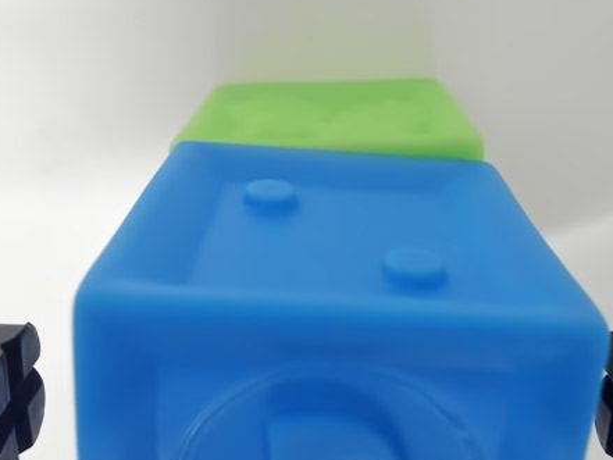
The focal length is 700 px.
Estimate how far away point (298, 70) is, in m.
0.170
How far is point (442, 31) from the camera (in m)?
0.167
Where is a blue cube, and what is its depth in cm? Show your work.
Pixel: (306, 321)
Endpoints: (75, 316), (601, 316)
Span in the image = 601 - 75 = 526 px
Physical span ≈ 5.5 cm
Distance from the camera = focal length · physical span / span in the image = 700 · 5.5 / 526 = 7.3 cm
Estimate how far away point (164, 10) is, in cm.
16.6
